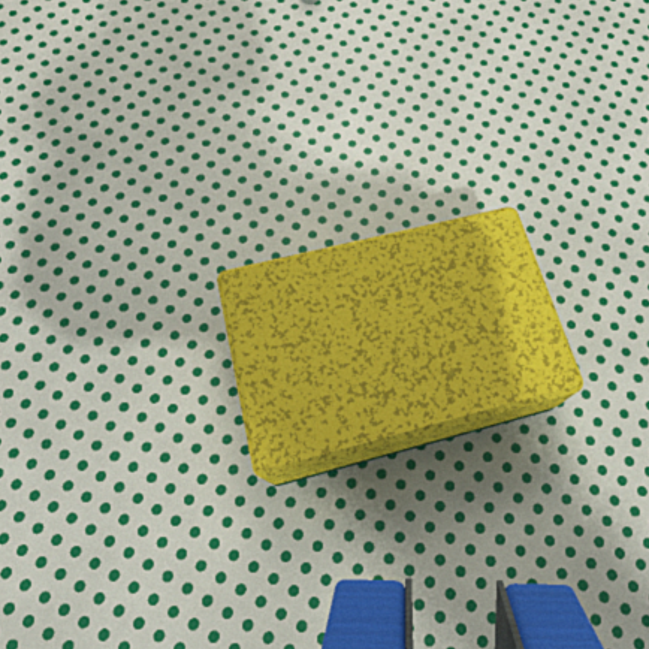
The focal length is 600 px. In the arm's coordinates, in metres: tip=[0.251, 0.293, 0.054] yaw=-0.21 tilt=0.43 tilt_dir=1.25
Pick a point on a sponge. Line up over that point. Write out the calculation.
Sponge: at (392, 344)
Where the gripper would land: (411, 578)
Error right in the picture ≈ -0.010 m
Error up in the picture ≈ 0.074 m
Picture right, in the arm's axes = (cos(yaw), sin(yaw)) = (cos(-0.21), sin(-0.21)) = (0.978, -0.208)
Picture up, in the arm's axes = (-sin(yaw), cos(yaw)) = (0.208, 0.978)
Move = error right × picture right + error up × picture up = -0.010 × (0.978, -0.208) + 0.074 × (0.208, 0.978) = (0.006, 0.074) m
New position = tip + move = (0.251, 0.293) + (0.006, 0.074) = (0.257, 0.367) m
Distance to move = √(0.006² + 0.074²) = 0.074 m
Lined up before the move (within 0.02 m)? 0.074 ≥ 0.02, so no
